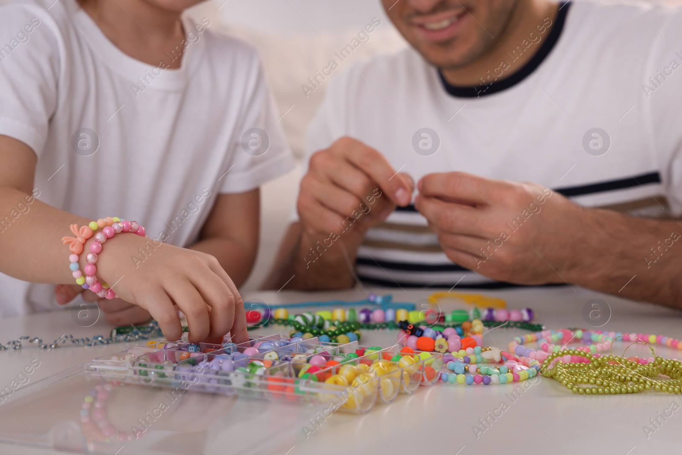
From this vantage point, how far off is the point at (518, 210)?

approximately 841mm

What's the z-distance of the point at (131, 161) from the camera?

approximately 982mm

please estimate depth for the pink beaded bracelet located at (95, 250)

approximately 661mm

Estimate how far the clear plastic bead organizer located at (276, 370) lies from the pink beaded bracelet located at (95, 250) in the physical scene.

approximately 165mm

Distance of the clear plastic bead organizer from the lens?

approximately 602mm

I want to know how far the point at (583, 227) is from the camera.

approximately 898mm

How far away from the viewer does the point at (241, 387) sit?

approximately 594mm

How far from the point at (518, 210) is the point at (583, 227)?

approximately 95mm

